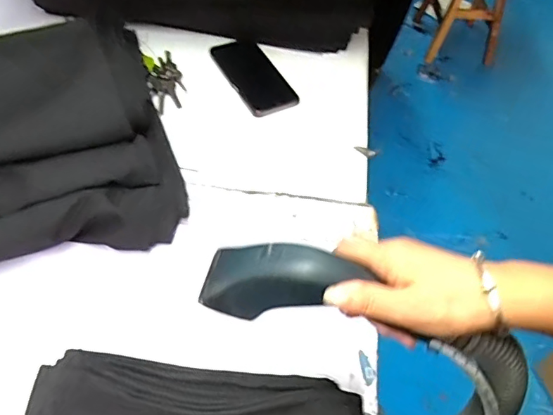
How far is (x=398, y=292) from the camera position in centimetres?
34.3

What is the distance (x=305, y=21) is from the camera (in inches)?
30.07

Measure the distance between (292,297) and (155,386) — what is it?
134 millimetres

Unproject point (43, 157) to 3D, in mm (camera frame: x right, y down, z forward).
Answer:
(-241, -52, 510)

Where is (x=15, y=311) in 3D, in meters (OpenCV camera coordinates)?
(-0.280, 0.112, 0.531)

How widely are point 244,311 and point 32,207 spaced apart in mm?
269

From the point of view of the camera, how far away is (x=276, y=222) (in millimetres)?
590

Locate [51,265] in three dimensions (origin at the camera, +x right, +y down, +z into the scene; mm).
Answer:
(-247, 64, 541)

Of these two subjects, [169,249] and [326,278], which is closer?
[326,278]

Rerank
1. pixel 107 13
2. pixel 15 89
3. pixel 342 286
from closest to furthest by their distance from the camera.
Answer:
pixel 342 286 < pixel 15 89 < pixel 107 13

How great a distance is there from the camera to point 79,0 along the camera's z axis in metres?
0.759

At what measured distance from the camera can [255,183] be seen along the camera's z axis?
62.6 cm

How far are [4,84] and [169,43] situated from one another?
304 mm

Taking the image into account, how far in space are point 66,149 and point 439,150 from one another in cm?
168.6

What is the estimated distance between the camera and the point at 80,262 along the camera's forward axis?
1.811 ft

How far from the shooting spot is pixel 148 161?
1.794 feet

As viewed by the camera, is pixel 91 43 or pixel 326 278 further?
pixel 91 43

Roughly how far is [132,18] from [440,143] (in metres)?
1.486

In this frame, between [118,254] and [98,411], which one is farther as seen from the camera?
[118,254]

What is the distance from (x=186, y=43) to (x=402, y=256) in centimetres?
57.3

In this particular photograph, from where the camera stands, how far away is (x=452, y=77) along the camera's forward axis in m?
2.373

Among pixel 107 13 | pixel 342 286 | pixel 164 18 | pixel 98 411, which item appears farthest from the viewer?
pixel 164 18

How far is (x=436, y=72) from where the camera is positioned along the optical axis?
2352 mm
